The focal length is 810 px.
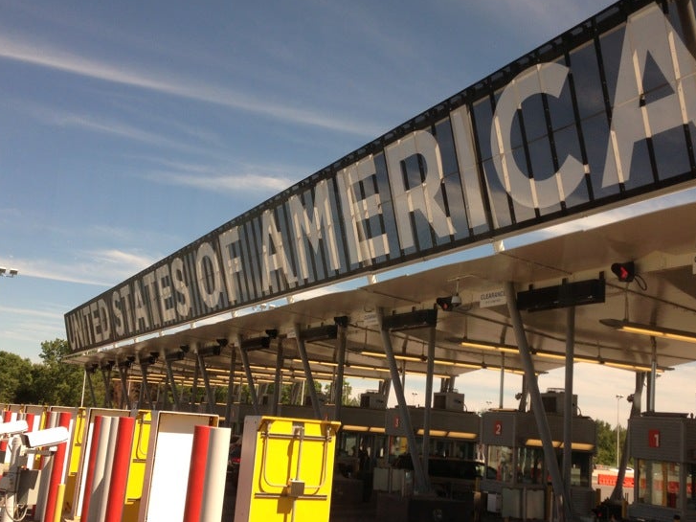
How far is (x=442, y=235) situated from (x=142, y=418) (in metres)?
8.68

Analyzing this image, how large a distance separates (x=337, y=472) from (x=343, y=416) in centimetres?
210

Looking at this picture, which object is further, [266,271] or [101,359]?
[101,359]

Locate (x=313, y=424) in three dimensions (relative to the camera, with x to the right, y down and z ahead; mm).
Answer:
(-329, 1565, 7722)

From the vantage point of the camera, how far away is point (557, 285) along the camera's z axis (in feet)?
50.7

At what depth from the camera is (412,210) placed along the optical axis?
19.4 m

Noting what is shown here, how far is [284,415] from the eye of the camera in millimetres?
31456

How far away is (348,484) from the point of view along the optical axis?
82.9ft

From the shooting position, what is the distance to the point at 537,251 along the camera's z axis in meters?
13.9

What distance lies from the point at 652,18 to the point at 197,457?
9.83 meters

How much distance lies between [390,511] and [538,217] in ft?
28.4

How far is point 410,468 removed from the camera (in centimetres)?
2699

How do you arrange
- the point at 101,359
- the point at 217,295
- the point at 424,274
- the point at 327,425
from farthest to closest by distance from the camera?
the point at 101,359 > the point at 217,295 > the point at 424,274 > the point at 327,425

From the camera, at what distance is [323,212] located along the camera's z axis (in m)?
23.4

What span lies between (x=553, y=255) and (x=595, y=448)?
12.7 metres

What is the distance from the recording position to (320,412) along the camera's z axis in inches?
1040

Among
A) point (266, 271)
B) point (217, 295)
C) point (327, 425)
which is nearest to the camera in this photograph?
point (327, 425)

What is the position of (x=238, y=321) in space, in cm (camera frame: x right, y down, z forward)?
(-367, 203, 2726)

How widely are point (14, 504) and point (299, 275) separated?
15.5 metres

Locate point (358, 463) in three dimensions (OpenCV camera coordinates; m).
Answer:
(0.40, 7.72, 30.80)

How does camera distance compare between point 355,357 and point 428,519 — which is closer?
point 428,519

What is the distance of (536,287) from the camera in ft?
53.5

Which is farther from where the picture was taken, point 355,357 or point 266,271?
point 355,357
